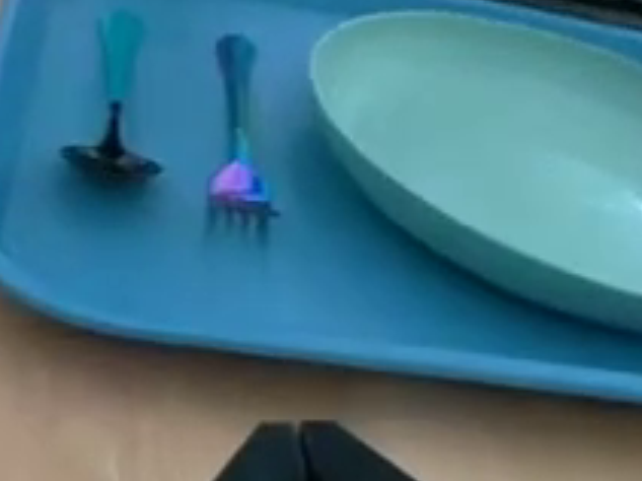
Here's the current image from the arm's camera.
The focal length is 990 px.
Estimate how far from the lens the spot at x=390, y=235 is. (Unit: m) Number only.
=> 0.398
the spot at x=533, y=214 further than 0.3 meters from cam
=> yes
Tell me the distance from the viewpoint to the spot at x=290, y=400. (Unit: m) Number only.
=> 0.301
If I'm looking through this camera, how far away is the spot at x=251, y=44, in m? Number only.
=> 0.509
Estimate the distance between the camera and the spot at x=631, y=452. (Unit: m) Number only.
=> 0.328
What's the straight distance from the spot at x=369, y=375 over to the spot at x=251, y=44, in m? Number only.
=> 0.242
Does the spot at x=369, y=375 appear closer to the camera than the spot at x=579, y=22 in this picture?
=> yes
